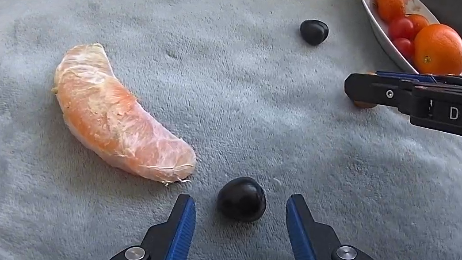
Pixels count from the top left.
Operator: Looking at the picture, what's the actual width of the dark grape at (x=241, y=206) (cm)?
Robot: 2.4 cm
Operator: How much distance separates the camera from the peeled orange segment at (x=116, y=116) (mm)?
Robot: 120 mm
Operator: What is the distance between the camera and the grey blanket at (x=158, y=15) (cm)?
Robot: 18.1 cm
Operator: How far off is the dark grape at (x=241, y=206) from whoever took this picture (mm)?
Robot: 123 mm
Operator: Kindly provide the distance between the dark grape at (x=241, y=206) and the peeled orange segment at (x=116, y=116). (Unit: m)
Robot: 0.072 m
